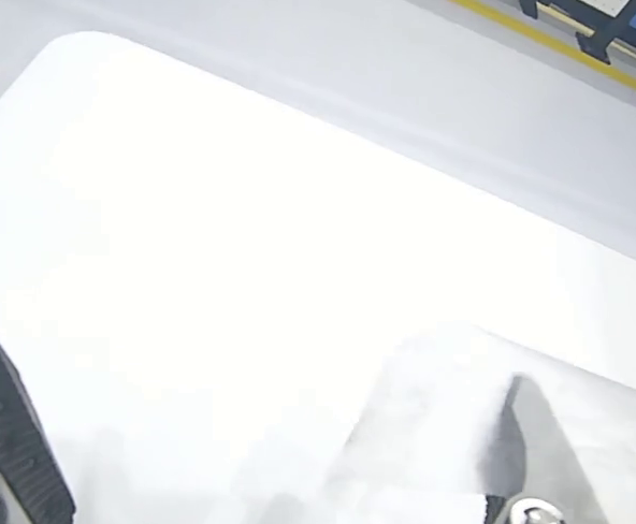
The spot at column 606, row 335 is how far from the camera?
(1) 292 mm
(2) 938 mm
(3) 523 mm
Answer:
1
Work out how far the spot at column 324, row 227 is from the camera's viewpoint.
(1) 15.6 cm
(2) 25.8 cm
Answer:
2
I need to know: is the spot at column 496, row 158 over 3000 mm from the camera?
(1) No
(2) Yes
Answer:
1
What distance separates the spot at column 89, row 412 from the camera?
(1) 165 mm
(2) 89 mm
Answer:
1
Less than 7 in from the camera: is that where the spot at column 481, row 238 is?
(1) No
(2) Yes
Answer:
1
